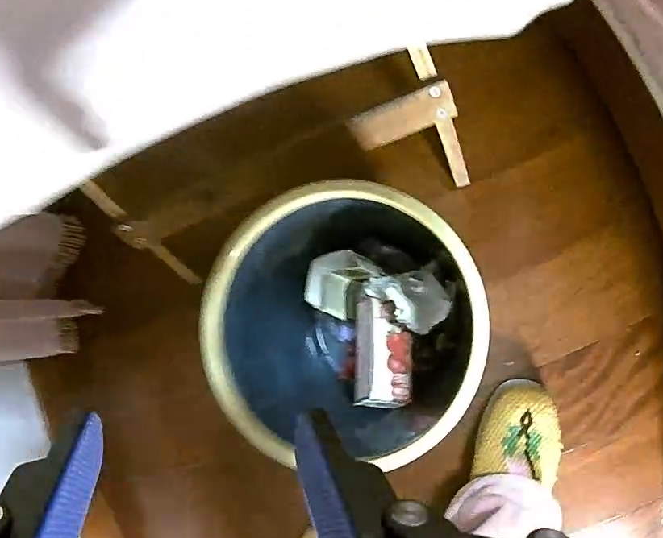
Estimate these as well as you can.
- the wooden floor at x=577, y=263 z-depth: 55.7 cm
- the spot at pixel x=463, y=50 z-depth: 60.0 cm
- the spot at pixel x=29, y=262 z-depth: 61.3 cm
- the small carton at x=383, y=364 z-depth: 51.6 cm
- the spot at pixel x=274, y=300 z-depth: 51.2 cm
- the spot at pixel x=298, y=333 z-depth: 55.8 cm
